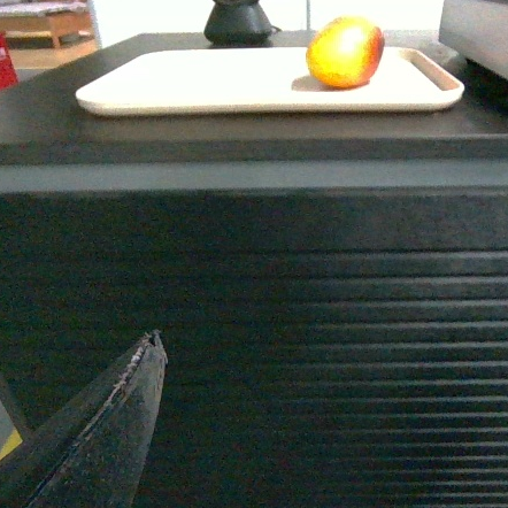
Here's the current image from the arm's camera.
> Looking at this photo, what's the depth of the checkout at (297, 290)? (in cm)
Along the camera's viewing axis, the checkout at (297, 290) is 35.5 centimeters out.
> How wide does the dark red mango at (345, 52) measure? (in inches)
To grasp the dark red mango at (345, 52), the gripper must open about 2.4 inches.
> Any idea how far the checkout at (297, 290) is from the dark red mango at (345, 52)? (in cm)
The straight-line distance between the checkout at (297, 290) and the dark red mango at (345, 52) is 19.9 centimeters.
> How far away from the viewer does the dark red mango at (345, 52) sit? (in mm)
The depth of the dark red mango at (345, 52) is 381 millimeters.
